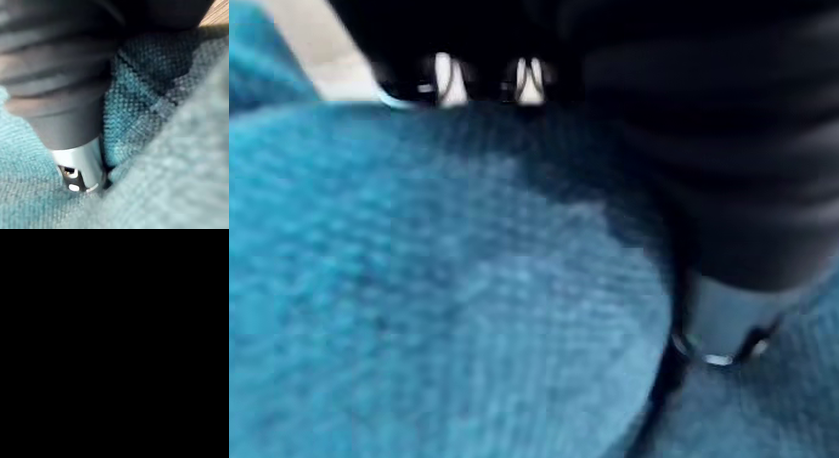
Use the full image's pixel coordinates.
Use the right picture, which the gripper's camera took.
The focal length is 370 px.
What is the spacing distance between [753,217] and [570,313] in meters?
0.036

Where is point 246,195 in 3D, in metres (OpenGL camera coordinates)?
(-0.038, 0.004, -0.051)

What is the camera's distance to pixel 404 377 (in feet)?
0.223

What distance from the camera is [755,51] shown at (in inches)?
1.52

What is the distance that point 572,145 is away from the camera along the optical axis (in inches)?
2.46

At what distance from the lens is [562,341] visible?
0.072 meters

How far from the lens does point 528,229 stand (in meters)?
0.061

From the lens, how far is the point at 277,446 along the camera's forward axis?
6.4 centimetres

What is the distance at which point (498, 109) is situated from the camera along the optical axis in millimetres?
64

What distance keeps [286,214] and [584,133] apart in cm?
4.7

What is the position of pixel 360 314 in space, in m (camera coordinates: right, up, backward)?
(-0.030, -0.015, -0.066)

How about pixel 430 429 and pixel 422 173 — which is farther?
pixel 430 429

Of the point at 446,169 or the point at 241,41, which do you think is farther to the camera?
the point at 241,41

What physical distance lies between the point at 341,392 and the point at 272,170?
39 mm

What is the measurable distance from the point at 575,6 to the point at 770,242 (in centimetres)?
4.5

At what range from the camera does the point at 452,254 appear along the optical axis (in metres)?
0.063
